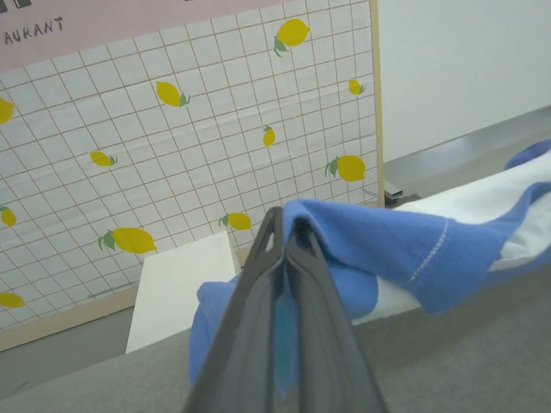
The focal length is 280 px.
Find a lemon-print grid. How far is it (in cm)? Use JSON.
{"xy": [82, 93], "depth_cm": 51.9}
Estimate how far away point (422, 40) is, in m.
0.854
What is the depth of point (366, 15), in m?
0.600
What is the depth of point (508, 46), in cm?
95.1
